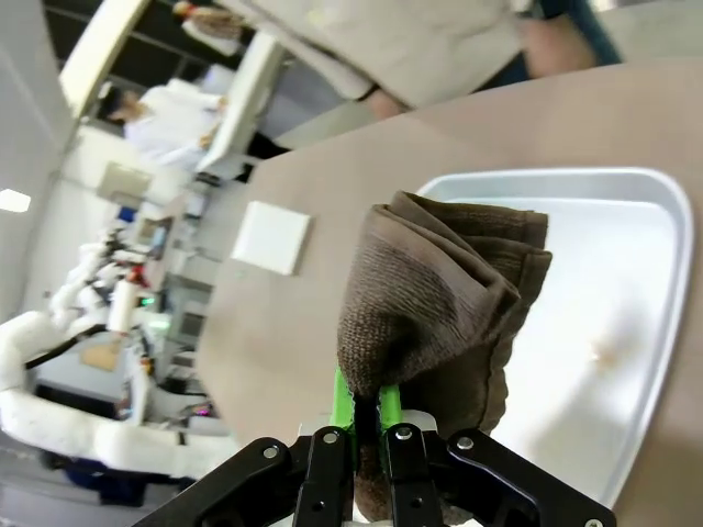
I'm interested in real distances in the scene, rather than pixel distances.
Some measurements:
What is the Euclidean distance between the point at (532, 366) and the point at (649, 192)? 16.2 centimetres
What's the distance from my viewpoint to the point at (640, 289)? 23.0 centimetres
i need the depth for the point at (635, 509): 18.3 centimetres
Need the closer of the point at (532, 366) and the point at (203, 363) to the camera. the point at (532, 366)
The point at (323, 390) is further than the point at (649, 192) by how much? 28.2 centimetres
